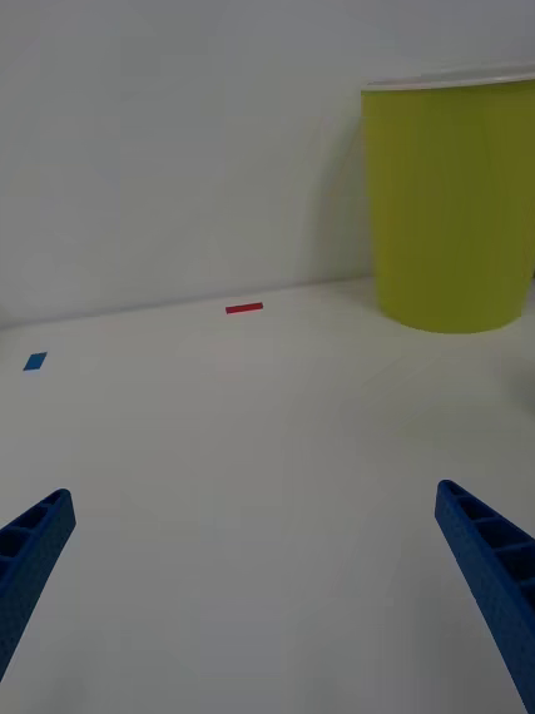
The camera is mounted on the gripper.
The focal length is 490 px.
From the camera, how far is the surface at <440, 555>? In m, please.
0.278 metres
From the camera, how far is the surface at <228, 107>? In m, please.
0.524 metres
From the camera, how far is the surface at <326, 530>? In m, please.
0.302 metres
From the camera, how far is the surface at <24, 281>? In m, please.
0.599 metres
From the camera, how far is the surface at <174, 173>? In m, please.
0.553 metres
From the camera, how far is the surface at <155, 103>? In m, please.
0.514 metres
